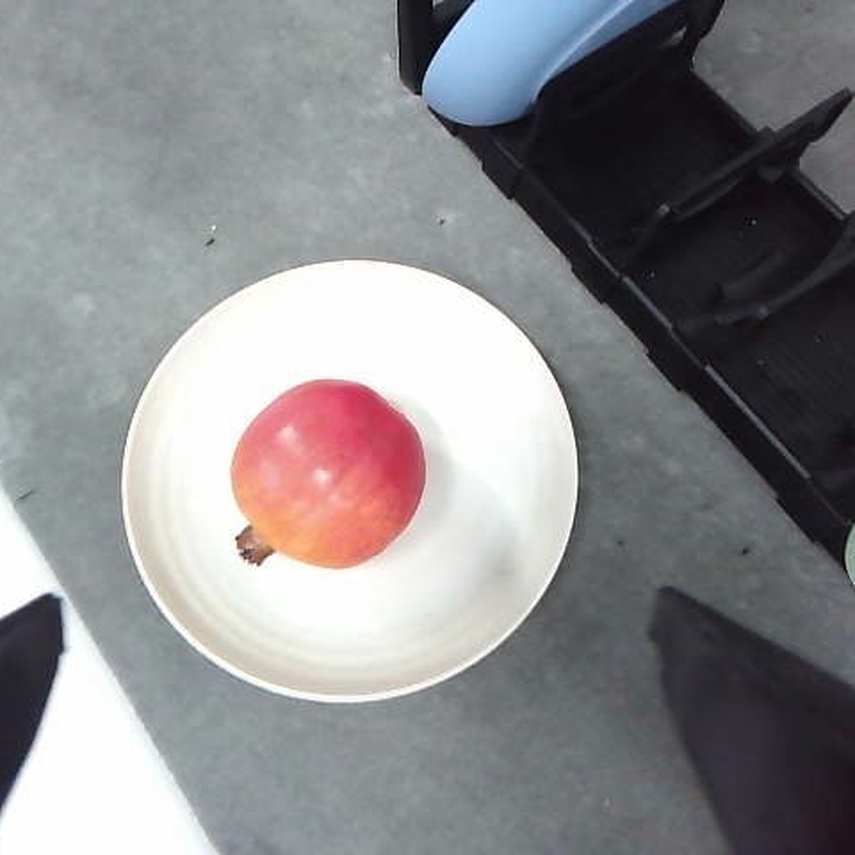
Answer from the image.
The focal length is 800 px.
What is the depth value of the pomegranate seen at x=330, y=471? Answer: roughly 30.6 centimetres
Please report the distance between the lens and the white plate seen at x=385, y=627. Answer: roughly 34.9 centimetres
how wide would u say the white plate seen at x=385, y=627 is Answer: roughly 20.2 centimetres
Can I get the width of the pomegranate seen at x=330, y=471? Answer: roughly 7.9 centimetres
